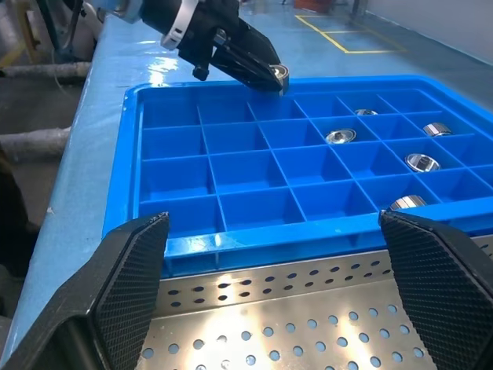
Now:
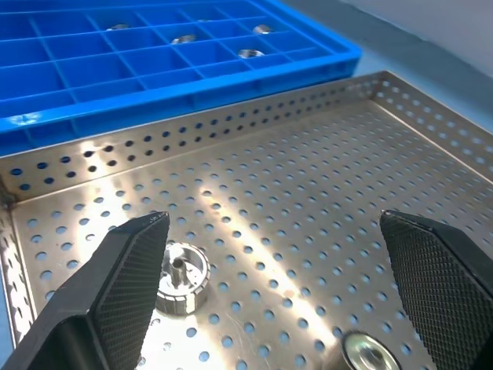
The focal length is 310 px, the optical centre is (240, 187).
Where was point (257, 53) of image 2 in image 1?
[429, 160]
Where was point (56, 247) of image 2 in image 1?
out of view
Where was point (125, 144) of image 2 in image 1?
[266, 279]
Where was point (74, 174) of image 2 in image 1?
[202, 300]
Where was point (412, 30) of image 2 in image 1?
out of view
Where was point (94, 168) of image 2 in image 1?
[225, 297]
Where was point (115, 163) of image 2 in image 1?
[248, 294]
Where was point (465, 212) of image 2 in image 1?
out of view
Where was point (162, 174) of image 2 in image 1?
[299, 319]
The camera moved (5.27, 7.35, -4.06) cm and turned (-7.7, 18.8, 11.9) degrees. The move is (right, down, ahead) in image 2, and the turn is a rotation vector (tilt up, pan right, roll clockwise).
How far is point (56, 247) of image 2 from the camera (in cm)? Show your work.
Same point in image 1: out of view, so can't triangulate
Depth by eye ≈ 21.8 cm
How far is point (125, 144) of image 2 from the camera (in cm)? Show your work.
Same point in image 1: (266, 279)
Lens distortion: small
Corrected for the turn = (266, 279) rotated by (7.7, -18.8, -11.9) degrees = (178, 240)
Parallax in y = 240 − 144 = 96 px
Pixels from centre = 240 − 187 = 53 px
Depth = (focal length × move down − pixels from centre × move ahead) / parallax = (310 × 7.35 − 53 × (-4.06)) / 96 = (2278.5 − (-215.18)) / 96 = 2493.68 / 96 = 26.0 cm
